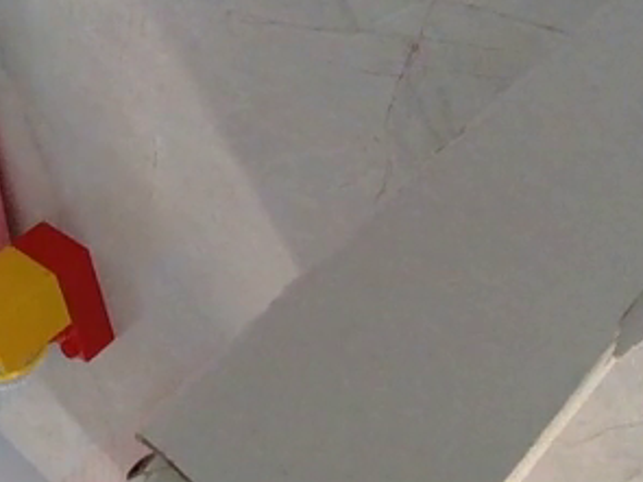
### What's the depth of the spot at (203, 358) in this frame?
Approx. 0.368 m.

### What is the distance between the camera and the spot at (260, 44)?
Approx. 0.230 m.

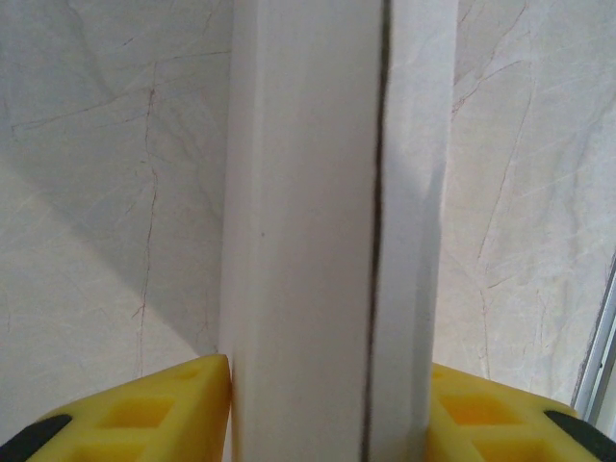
### What's the depth of the spot at (93, 414) in this frame?
Approx. 0.064 m.

### What is the distance between the camera and the spot at (425, 63)?
Approx. 0.055 m.

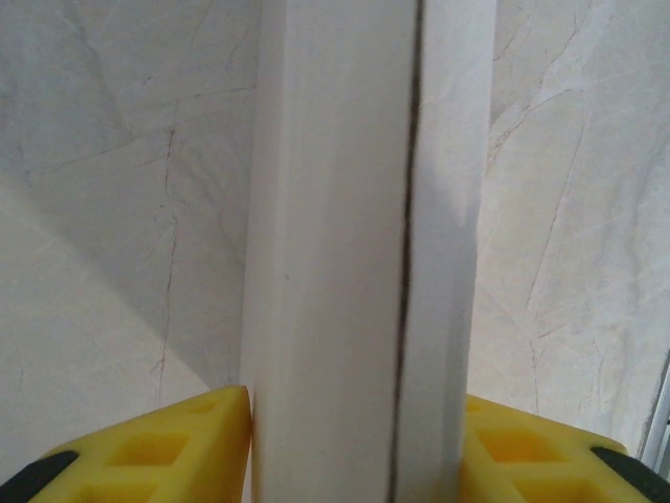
### What's the depth of the spot at (508, 85) in this frame?
Approx. 0.202 m.

### What is the distance between the camera and the spot at (608, 113)?
Approx. 0.214 m.

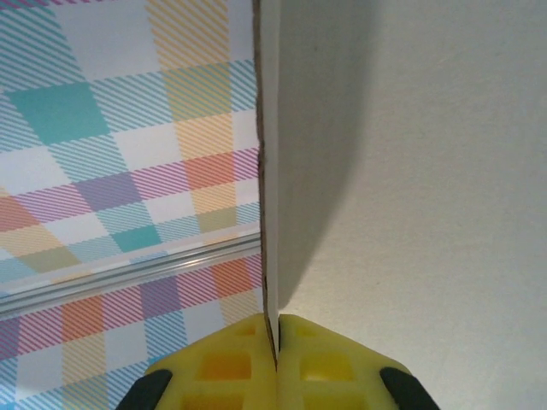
### What's the depth of the spot at (102, 94) in this frame?
Approx. 0.423 m.

### What is the distance between the camera and the spot at (274, 352)?
Approx. 0.070 m.

